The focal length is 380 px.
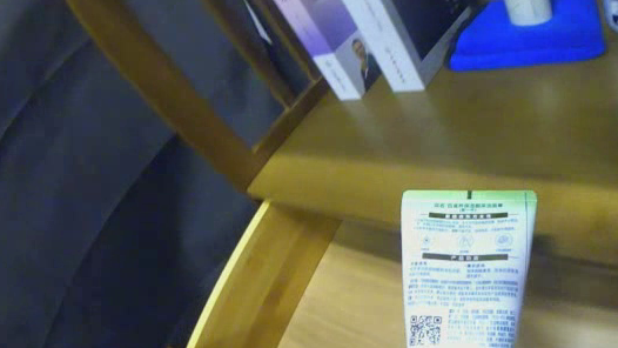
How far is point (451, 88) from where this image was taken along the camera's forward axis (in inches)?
12.14

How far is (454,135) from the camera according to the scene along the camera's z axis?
0.267 metres

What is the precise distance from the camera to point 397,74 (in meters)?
0.328

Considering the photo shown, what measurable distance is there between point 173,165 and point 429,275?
812mm

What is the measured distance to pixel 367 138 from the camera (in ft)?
1.063

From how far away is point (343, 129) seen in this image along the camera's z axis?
353mm

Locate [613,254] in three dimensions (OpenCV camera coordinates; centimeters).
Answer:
(14.6, 4.4, 14.1)

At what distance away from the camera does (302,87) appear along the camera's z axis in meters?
0.424

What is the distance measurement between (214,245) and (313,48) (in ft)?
2.195

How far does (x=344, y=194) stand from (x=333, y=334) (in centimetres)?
16.9

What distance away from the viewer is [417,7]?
300 millimetres

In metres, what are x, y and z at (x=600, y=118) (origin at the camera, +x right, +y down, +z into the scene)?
(0.186, -0.050, 0.199)

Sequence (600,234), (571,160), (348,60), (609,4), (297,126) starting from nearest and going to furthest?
1. (600,234)
2. (571,160)
3. (609,4)
4. (348,60)
5. (297,126)

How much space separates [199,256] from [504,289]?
859mm

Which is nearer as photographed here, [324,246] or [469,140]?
[469,140]

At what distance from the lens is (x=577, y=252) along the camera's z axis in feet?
0.508

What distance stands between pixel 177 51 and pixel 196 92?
574 mm

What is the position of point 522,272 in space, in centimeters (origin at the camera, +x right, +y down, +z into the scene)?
(5.6, 3.1, 8.9)

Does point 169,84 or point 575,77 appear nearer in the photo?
point 575,77

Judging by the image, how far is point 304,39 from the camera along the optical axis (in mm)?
341

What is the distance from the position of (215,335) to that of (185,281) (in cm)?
56.3

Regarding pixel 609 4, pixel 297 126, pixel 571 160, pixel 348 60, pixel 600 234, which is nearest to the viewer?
pixel 600 234
